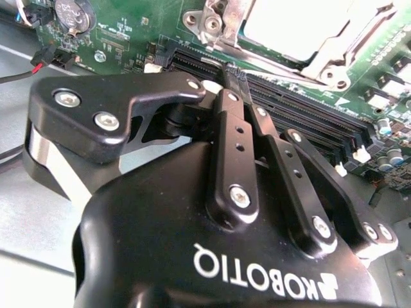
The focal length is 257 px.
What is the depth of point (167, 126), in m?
0.108
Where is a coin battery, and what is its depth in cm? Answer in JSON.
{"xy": [70, 14], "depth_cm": 14.6}
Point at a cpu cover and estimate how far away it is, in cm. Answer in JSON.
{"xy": [337, 48], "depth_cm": 12.8}
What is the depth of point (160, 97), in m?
0.090
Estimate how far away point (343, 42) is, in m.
0.125
